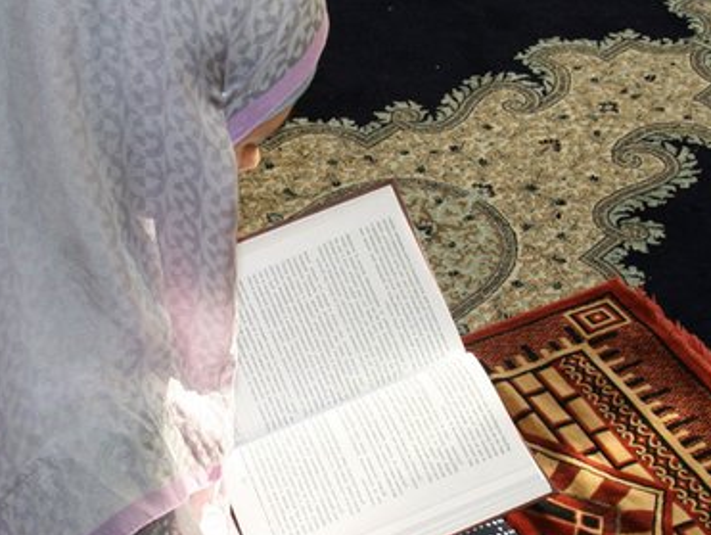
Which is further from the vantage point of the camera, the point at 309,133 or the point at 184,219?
the point at 309,133

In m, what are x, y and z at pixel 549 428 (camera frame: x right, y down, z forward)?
(0.24, 0.20, 1.64)

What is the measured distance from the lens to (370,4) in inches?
97.9

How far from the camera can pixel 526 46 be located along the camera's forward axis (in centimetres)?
236

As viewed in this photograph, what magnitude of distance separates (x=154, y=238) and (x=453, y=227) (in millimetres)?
1092

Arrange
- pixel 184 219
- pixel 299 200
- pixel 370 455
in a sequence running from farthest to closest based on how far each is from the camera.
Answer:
1. pixel 299 200
2. pixel 370 455
3. pixel 184 219

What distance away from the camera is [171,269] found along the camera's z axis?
955 millimetres

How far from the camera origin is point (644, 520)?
1.53m

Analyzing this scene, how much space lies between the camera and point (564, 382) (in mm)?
1705

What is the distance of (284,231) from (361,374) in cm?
15

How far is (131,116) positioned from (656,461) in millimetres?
952

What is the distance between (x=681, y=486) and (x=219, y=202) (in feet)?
2.83

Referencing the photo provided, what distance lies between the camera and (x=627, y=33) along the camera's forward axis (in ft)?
7.86

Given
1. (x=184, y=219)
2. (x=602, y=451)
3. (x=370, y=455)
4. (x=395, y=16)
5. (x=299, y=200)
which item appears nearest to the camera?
(x=184, y=219)

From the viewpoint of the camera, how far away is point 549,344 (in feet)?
5.80

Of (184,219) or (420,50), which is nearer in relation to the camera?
(184,219)

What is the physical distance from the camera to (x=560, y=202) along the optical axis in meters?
2.03

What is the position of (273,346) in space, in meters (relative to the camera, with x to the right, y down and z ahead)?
(-0.07, 0.07, 1.17)

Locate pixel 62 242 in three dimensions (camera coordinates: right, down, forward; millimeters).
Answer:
(-195, -17, 874)

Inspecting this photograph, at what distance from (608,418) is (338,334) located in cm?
61

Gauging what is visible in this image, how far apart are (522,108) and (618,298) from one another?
19.6 inches

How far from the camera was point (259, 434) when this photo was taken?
3.72 ft

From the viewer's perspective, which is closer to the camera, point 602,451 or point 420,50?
point 602,451
